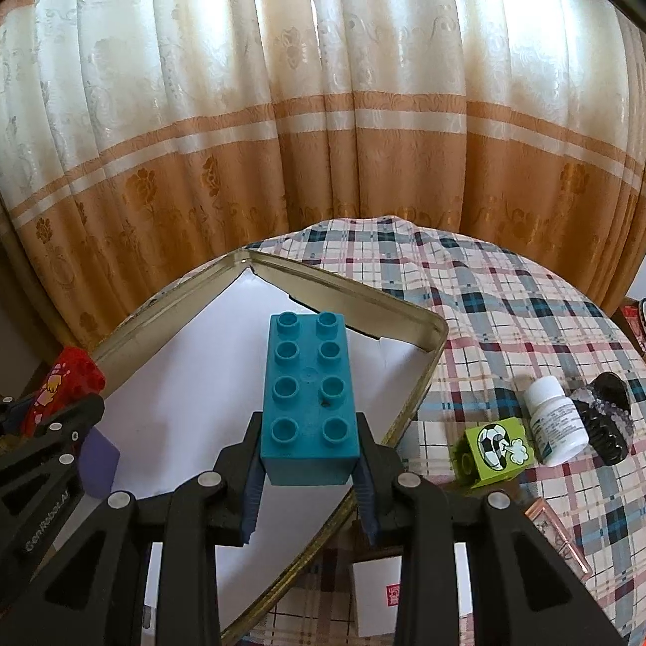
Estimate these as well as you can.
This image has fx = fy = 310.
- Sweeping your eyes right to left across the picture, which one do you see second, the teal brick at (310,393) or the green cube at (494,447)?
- the teal brick
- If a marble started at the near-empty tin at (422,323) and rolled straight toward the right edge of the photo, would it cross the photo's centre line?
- no
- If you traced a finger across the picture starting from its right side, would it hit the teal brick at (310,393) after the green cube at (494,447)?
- yes
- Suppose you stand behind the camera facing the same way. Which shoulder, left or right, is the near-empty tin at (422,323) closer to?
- right
